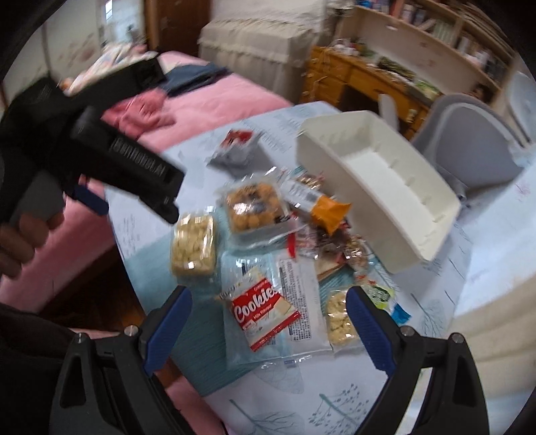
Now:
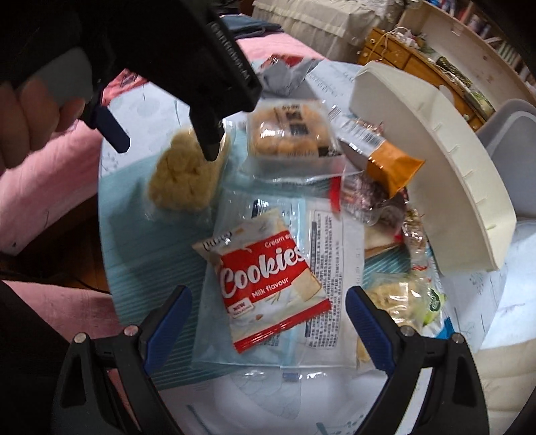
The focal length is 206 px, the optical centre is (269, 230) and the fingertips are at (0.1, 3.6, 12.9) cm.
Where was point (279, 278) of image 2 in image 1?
[266, 305]
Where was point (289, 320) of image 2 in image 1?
[278, 327]
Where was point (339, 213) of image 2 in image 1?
[295, 258]
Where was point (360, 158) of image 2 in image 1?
[306, 213]
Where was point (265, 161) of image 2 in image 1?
[242, 235]
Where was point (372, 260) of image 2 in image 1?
[326, 279]
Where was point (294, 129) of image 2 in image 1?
[256, 207]
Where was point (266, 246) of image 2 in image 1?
[255, 290]
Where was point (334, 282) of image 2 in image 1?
[300, 300]
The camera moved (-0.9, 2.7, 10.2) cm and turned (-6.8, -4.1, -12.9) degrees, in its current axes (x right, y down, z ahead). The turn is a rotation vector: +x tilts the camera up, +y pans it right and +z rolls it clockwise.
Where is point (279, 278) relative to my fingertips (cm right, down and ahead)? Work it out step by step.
In image 1: (266, 305)
Lens distortion: too large to triangulate
Depth by eye ≈ 13.7 cm
Right of the camera = (x - centre x) · depth / focal length = (279 - 269) · 13.7 / 206 = 0.7 cm
Down from the camera = (y - centre y) · depth / focal length = (278 - 230) · 13.7 / 206 = 3.2 cm
From the fingertips = (right, down, depth) - fingertips = (0.7, 3.2, 13.7) - (0.1, 3.6, 12.9) = (0.6, -0.4, 0.8) cm
Is that point where the fingertips would close? maybe
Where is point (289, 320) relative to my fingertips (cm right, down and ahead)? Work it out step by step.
In image 1: (278, 327)
Lens distortion: too large to triangulate
Depth by eye ≈ 12.9 cm
Right of the camera ≈ 1.4 cm
Down from the camera ≈ 6.1 cm
From the fingertips = (right, down, depth) - fingertips = (1.4, 6.1, 12.9) - (0.1, 3.6, 12.9) = (1.3, 2.5, 0.0) cm
Is that point where the fingertips would close? no
